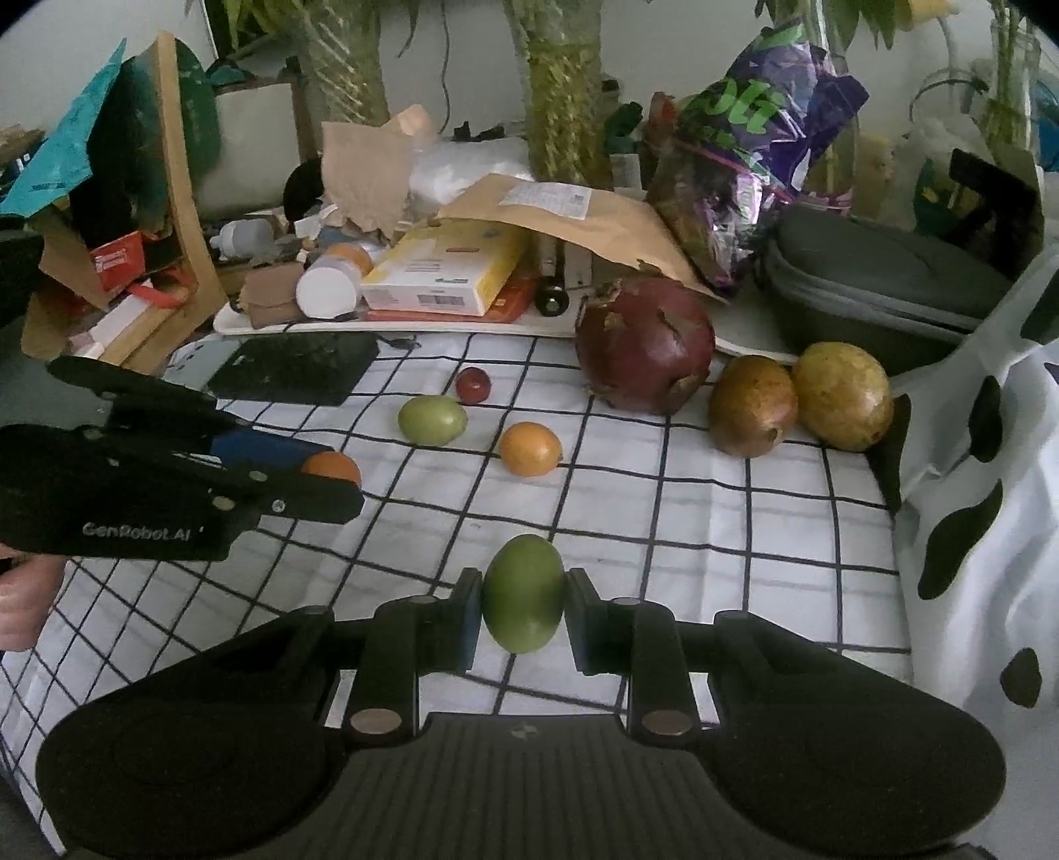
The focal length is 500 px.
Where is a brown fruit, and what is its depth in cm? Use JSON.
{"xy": [755, 398], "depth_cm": 22.3}
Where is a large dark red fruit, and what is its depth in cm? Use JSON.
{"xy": [645, 333], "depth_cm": 23.2}
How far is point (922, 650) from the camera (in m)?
0.148
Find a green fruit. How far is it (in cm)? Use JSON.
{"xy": [523, 589], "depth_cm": 13.6}
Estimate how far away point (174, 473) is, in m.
0.118
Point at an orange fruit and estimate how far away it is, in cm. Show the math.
Location: (531, 449)
Edge pixels: (499, 449), (561, 449)
Apparent size = 561 - 499 = 62 px
True size ≈ 3.2 cm
Depth = focal length × true size / apparent size = 500 × 3.2 / 62 = 25.8 cm
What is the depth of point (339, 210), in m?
0.352
